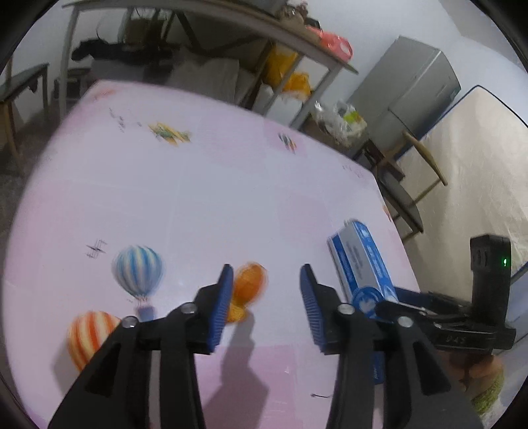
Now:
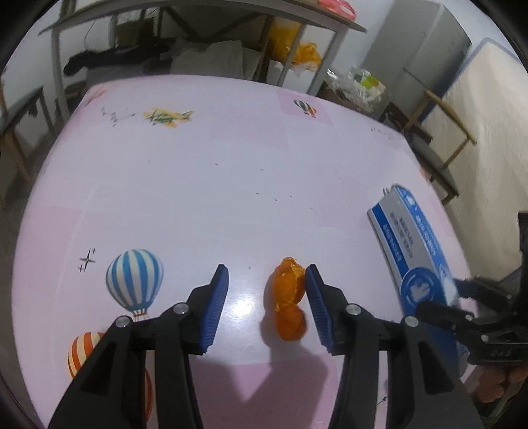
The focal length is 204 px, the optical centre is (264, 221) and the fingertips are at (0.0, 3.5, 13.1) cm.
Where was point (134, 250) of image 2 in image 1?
[139, 247]
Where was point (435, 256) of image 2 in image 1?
[381, 278]
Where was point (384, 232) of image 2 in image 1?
[340, 257]
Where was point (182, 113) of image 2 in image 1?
[182, 132]
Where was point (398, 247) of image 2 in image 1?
[350, 270]
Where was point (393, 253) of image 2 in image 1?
[346, 273]
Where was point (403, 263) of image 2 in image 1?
[353, 282]
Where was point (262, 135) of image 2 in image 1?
[248, 163]
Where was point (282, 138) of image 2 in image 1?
[264, 166]
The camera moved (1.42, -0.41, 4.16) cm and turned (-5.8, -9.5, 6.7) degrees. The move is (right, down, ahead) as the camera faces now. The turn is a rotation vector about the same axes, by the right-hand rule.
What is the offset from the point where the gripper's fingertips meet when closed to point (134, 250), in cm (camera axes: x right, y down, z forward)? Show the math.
In image 1: (139, 247)
Lens distortion: significant, but it mostly cancels in the depth
Corrected for the turn = (139, 247) rotated by (5.8, 9.5, -6.7) degrees = (185, 236)
Parallax in x = 185 - 134 = 51 px
Pixels from centre = 185 - 264 = -79 px
Depth = (focal length * move right - pixels from centre * move ahead) / parallax = (204 * 1.42 - (-79) * 4.16) / 51 = (289.68 - (-328.64)) / 51 = 618.32 / 51 = 12.1 cm
Right of the camera: about -9.1 cm
Down from the camera: about 2.0 cm
From the fingertips = (right, down, depth) - fingertips = (-9.1, 2.0, 12.1) - (0.0, 3.5, 13.1) = (-9.1, -1.5, -1.0) cm
Would the fingertips close on that exact spot? no
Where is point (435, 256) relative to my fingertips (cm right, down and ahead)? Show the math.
In image 1: (381, 278)
Lens distortion: too large to triangulate
Depth: about 13.0 cm
Right of the camera: about 15.0 cm
Down from the camera: about 3.0 cm
From the fingertips = (right, down, depth) - fingertips = (15.0, 3.0, 13.0) - (0.0, 3.5, 13.1) = (15.0, -0.5, -0.1) cm
Would the fingertips close on that exact spot? no
